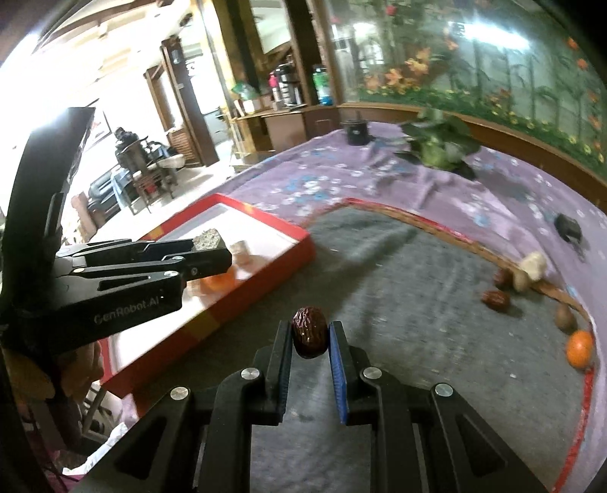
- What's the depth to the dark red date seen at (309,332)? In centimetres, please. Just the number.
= 11.2
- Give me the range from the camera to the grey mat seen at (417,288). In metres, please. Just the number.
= 0.200
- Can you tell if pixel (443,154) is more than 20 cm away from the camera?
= yes
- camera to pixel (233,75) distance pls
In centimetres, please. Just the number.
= 148.3
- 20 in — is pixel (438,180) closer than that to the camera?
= yes
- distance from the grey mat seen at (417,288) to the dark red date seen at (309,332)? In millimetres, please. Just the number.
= 136
